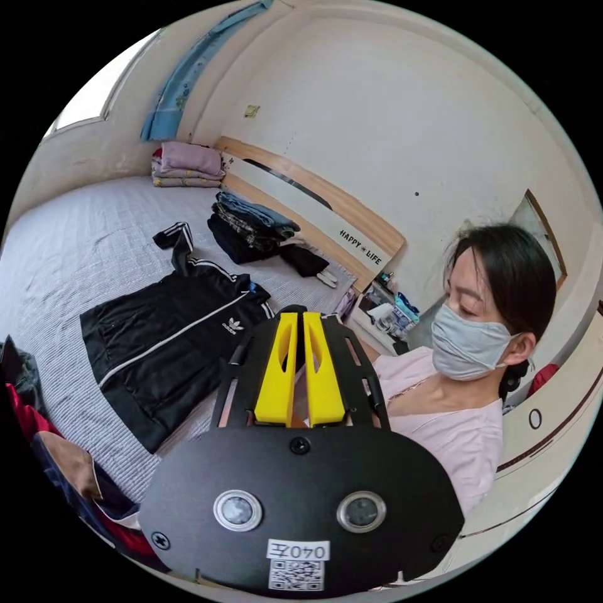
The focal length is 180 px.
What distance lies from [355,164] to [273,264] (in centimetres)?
105.6

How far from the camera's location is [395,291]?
54.23 inches

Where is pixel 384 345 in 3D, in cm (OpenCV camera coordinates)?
(55.3, 27.3, 114.3)

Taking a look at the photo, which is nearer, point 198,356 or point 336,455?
point 336,455

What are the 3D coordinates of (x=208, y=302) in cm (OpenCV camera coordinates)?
(-38.4, -1.6, 64.5)

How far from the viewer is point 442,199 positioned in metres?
0.963

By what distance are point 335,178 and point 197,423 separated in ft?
5.558

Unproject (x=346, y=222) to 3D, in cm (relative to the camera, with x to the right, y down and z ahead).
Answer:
(33.0, -67.6, 130.3)

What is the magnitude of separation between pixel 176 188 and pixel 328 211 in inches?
55.78

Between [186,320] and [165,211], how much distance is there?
36.66 inches

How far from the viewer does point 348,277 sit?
141.5cm

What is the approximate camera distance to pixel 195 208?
1.082 meters

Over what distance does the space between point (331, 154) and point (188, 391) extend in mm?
1760

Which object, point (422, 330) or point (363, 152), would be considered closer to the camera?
point (363, 152)

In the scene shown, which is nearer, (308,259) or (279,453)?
(279,453)

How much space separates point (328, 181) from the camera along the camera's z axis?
124.0 cm

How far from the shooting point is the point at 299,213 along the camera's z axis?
4.586ft

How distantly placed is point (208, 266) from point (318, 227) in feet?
3.224

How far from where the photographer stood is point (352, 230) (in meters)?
1.311

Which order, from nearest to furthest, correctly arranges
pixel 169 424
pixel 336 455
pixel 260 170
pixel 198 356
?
pixel 336 455, pixel 169 424, pixel 198 356, pixel 260 170

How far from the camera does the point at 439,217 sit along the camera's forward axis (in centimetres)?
103.0

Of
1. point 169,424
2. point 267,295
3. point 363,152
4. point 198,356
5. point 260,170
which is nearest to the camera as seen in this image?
point 169,424

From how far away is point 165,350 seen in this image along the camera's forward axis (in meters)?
0.434
